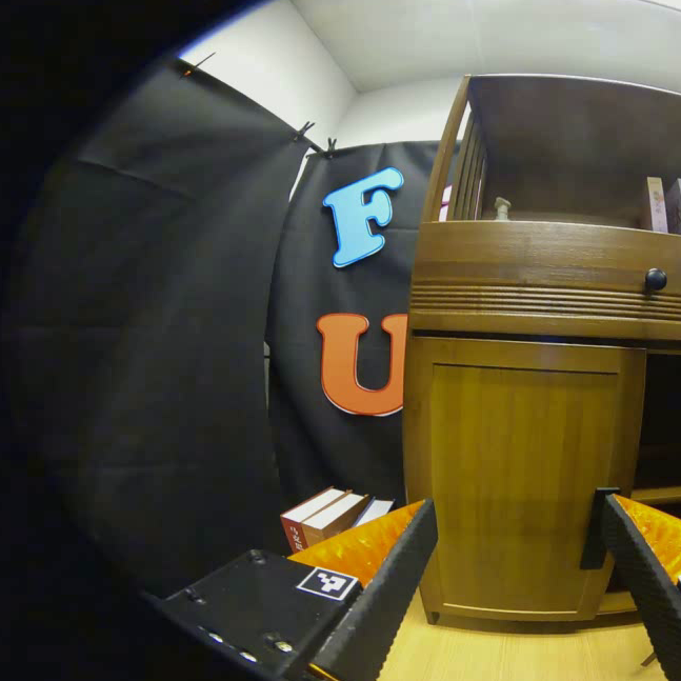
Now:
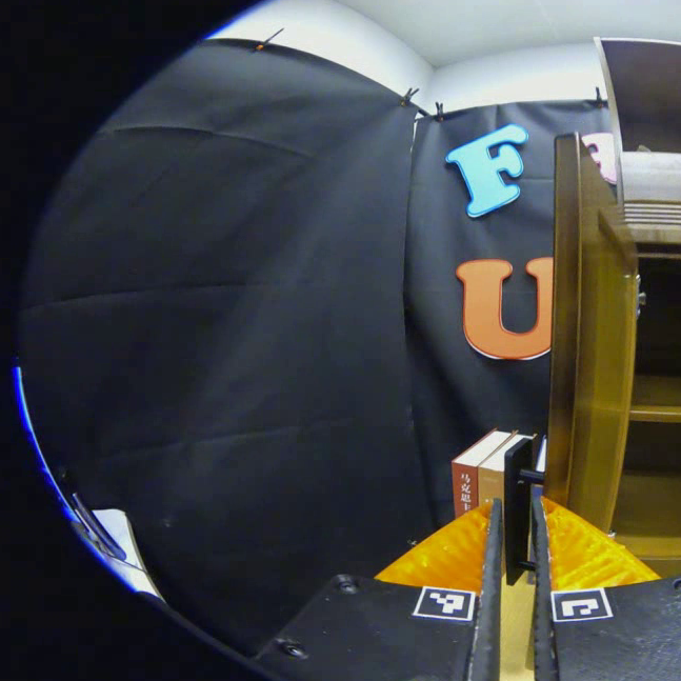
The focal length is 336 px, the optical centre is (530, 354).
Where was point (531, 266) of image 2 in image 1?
[386, 323]
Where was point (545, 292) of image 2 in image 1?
[398, 349]
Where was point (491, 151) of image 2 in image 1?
[365, 196]
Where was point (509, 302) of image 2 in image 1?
[365, 358]
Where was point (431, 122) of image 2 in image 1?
[320, 159]
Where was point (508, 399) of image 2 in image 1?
[366, 453]
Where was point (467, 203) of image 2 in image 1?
[335, 252]
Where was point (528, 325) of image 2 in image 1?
[382, 382]
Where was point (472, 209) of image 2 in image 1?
[337, 259]
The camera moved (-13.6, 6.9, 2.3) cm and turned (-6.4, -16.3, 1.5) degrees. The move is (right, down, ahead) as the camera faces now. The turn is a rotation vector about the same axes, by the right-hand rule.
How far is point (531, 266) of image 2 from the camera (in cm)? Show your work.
Same point in image 1: (386, 323)
Lens distortion: too large to triangulate
Depth by eye ≈ 79.6 cm
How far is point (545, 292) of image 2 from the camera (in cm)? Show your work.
Same point in image 1: (398, 349)
Lens distortion: too large to triangulate
Depth by eye ≈ 79.8 cm
